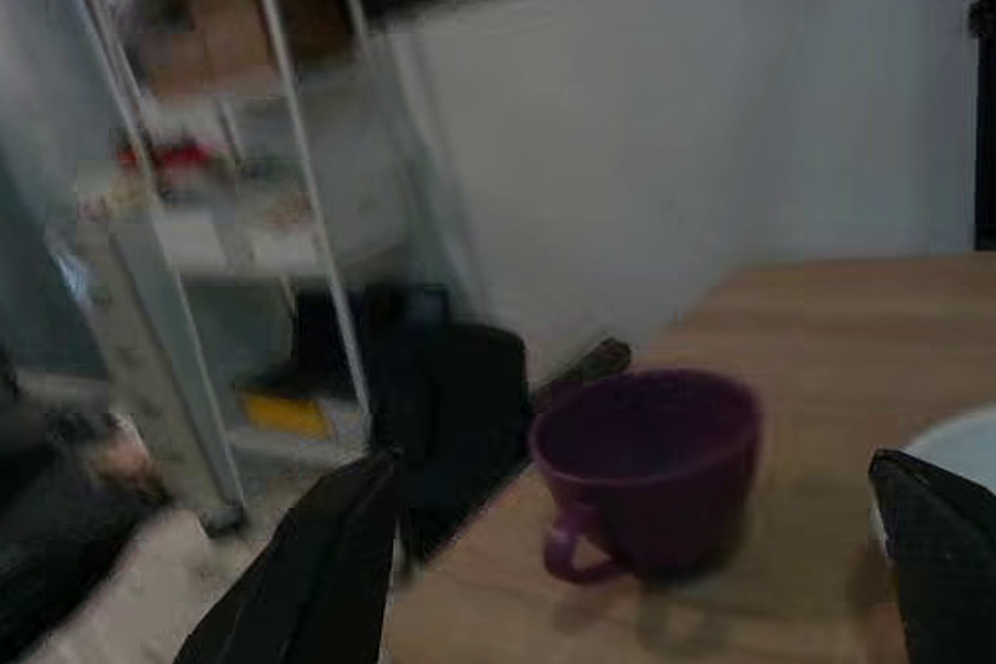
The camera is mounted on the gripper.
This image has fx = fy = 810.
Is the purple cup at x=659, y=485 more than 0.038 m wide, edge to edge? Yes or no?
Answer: Yes
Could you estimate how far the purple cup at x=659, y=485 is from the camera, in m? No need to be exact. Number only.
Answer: 0.28
